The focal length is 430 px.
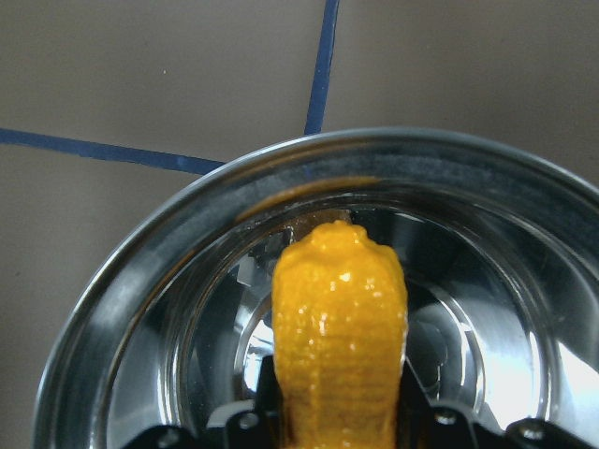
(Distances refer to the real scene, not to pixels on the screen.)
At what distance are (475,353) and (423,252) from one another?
0.207 feet

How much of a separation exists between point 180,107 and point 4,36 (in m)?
0.127

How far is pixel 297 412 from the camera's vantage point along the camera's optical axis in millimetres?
134

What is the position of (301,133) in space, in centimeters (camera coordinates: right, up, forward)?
(-0.2, 5.7, 28.0)

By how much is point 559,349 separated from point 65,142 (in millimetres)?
313

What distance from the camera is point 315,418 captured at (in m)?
0.132

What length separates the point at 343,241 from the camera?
5.62 inches

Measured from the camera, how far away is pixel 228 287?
0.223m

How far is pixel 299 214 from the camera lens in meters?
0.196

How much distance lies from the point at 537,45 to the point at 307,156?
0.692ft

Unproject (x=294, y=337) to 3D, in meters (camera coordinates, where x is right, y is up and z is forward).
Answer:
(-0.003, -0.036, 0.133)

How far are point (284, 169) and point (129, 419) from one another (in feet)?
0.398

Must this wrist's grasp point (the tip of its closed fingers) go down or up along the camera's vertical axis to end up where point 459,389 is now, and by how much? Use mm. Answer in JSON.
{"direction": "down", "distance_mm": 33}

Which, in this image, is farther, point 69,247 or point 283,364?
point 69,247

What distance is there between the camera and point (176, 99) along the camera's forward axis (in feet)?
0.923

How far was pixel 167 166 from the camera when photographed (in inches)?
11.14

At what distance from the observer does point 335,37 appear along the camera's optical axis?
278 millimetres

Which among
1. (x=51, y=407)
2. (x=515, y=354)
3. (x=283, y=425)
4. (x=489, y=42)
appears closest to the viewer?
(x=283, y=425)

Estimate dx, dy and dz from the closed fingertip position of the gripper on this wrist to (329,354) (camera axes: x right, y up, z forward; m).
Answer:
(-0.003, 0.021, -0.031)

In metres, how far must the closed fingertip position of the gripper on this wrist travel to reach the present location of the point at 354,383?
0.032

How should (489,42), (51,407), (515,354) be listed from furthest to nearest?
(489,42), (515,354), (51,407)

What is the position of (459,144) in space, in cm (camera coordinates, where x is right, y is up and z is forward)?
(5.4, 2.7, 15.0)

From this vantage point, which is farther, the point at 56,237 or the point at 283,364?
the point at 56,237

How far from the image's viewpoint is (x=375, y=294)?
13.1 centimetres

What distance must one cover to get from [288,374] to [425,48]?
228mm

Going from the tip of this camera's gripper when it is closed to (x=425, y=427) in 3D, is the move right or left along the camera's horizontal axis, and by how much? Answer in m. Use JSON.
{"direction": "right", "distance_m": 0.021}

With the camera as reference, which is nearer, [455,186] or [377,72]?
[455,186]
